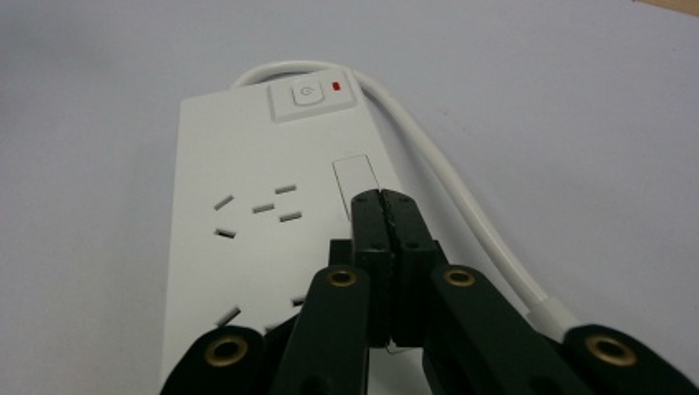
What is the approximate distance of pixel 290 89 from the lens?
16.3 centimetres

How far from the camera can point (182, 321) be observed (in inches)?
4.11

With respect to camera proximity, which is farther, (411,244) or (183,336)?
(183,336)

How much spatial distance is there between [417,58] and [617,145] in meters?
0.115

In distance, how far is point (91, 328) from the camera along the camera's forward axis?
0.425 ft

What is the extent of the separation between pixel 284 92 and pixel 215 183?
0.179ft

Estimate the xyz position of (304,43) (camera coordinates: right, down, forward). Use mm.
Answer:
(-29, -102, 234)

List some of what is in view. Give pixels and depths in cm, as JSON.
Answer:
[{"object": "strip", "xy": [239, 223], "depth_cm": 12.3}, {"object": "power button", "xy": [305, 94], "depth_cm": 15.9}]

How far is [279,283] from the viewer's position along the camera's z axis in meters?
0.109

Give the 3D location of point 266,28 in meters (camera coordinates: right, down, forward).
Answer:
(-0.057, -0.119, 0.249)

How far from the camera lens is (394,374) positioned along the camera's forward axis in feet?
0.255

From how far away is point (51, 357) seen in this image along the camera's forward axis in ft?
0.408

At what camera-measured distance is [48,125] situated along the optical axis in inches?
7.93

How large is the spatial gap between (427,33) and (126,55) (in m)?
0.204

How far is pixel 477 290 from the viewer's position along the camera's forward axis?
67mm

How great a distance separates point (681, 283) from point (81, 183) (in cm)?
25.5

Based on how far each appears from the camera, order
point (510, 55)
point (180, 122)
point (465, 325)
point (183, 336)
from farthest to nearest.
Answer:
point (510, 55) → point (180, 122) → point (183, 336) → point (465, 325)

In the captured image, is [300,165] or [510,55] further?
[510,55]
